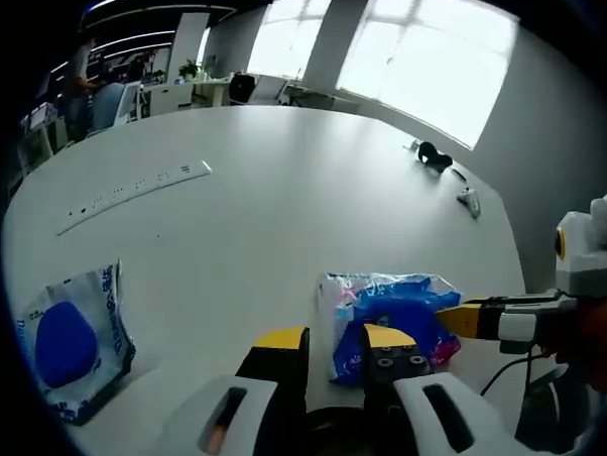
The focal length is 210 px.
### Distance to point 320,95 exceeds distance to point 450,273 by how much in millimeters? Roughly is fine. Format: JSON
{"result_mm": 1856}

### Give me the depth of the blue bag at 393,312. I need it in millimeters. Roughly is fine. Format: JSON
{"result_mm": 154}

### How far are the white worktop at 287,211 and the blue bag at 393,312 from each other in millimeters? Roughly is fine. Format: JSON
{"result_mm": 182}

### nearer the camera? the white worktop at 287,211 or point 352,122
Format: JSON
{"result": "white worktop at 287,211"}

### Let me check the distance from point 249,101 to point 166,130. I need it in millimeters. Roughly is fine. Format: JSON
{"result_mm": 1790}

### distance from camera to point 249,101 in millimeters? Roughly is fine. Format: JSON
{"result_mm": 1893}

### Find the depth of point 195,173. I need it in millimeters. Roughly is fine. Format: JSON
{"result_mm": 310}

